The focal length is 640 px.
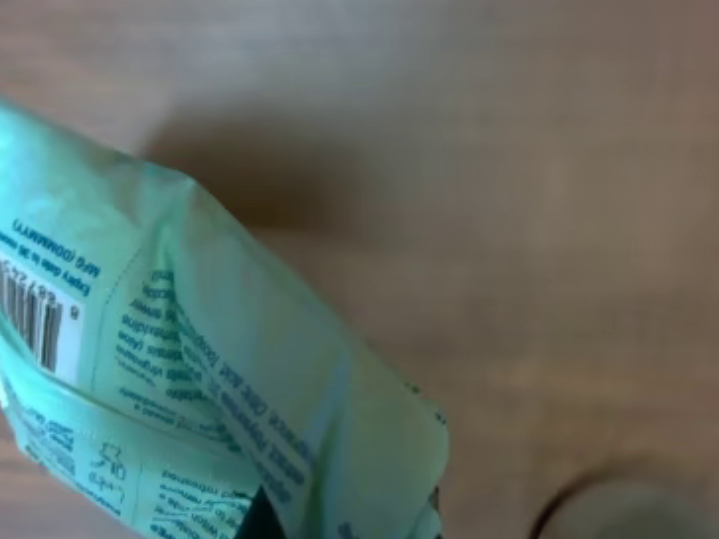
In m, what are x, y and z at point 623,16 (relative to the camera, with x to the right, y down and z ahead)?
(0.079, -0.075, 0.190)

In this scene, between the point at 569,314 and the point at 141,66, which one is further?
the point at 569,314

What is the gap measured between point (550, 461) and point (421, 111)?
0.403 ft

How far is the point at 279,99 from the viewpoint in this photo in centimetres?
18.3

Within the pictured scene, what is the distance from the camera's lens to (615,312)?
0.207 meters

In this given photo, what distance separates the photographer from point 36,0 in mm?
172

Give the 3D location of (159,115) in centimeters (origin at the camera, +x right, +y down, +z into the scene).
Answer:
(-5.6, -4.3, 18.1)

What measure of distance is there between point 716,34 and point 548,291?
0.306ft

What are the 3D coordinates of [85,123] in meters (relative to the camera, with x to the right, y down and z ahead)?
(-0.076, -0.041, 0.179)

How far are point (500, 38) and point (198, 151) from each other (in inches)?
3.69

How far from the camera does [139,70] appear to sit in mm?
178

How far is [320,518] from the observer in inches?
2.98

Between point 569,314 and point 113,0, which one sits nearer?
point 113,0

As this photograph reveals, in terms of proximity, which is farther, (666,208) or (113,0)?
(666,208)

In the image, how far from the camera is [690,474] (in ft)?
0.729

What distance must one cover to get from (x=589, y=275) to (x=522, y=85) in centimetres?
6.3

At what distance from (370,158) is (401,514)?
0.131 m

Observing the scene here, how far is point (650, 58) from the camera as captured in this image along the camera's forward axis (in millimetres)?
194

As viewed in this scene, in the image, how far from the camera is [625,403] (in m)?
0.214

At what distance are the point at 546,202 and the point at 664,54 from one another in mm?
57

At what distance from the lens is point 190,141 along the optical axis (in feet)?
0.600
